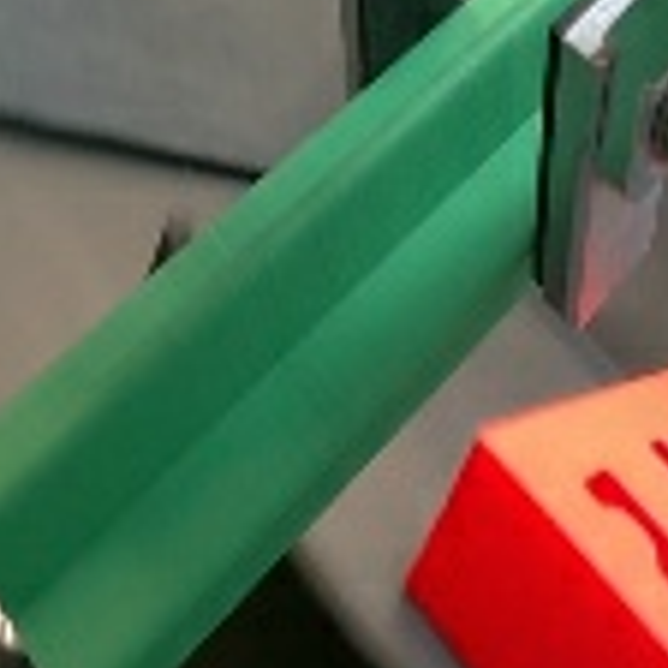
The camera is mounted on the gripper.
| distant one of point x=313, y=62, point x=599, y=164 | Point x=313, y=62. |
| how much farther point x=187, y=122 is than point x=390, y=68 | 30.5 cm. |
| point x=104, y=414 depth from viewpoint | 11.6 cm. |
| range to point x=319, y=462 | 12.3 cm. |
